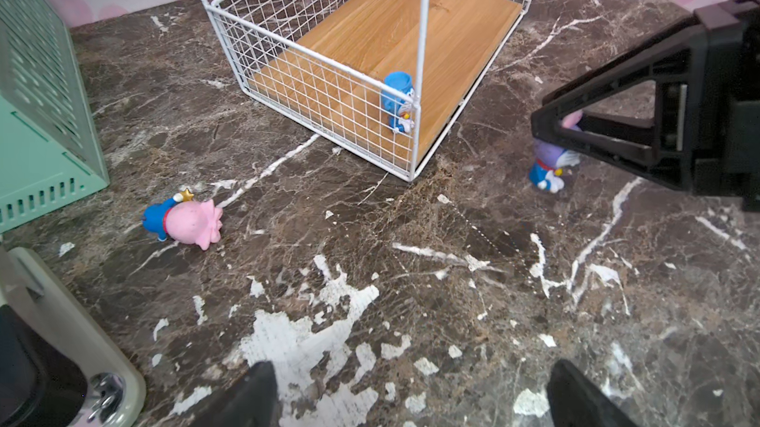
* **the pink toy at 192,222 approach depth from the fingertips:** 13 centimeters
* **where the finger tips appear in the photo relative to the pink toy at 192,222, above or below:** Below
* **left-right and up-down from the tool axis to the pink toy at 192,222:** Left 15 centimeters, down 3 centimeters
